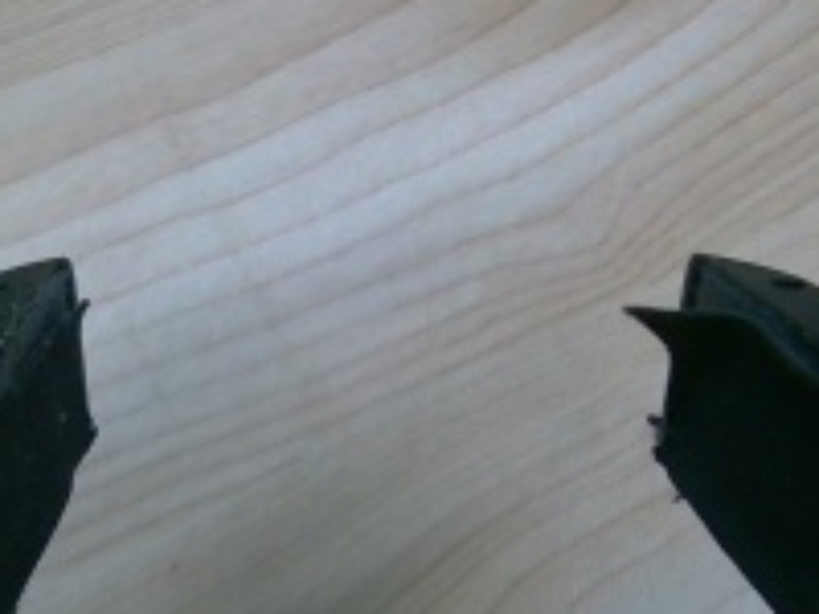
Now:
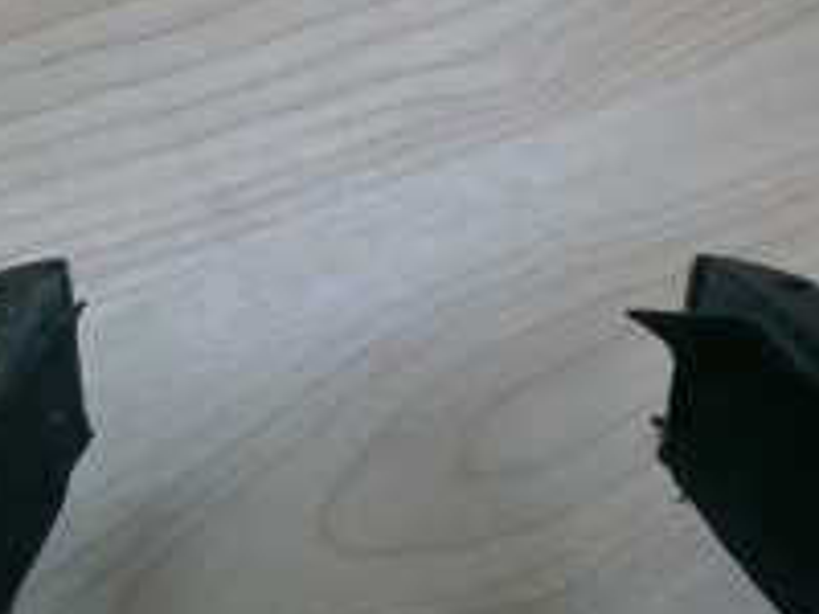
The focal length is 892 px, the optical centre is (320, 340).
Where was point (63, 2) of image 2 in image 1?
[144, 163]
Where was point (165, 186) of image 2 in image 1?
[255, 373]
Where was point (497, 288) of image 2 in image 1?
[578, 478]
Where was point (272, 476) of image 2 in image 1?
out of view
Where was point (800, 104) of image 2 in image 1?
out of view
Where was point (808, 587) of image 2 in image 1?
on the gripper
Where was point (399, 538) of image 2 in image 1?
out of view
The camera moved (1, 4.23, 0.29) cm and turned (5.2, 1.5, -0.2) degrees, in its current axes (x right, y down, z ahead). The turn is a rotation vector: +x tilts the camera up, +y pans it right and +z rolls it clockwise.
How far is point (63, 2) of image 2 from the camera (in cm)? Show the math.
Same point in image 1: (144, 163)
Lens distortion: small
Without the rotation = (144, 163) rotated by (-5.2, -1.5, 0.2) degrees = (123, 245)
Disparity in y = 245 - 2 = 243 px
Pixels from centre = 245 - 340 = -95 px
Depth = (focal length * move down - pixels from centre * move ahead) / disparity = (892 * 4.23 - (-95) * 0.29) / 243 = (3773.16 - (-27.55)) / 243 = 3800.71 / 243 = 15.6 cm
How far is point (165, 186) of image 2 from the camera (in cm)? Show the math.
Same point in image 1: (255, 373)
Lens distortion: small
Without the rotation = (255, 373) rotated by (-5.2, -1.5, 0.2) degrees = (231, 454)
Disparity in y = 454 - 186 = 268 px
Pixels from centre = 454 - 340 = 114 px
Depth = (focal length * move down - pixels from centre * move ahead) / disparity = (892 * 4.23 - 114 * 0.29) / 268 = (3773.16 - 33.06) / 268 = 3740.1 / 268 = 14.0 cm
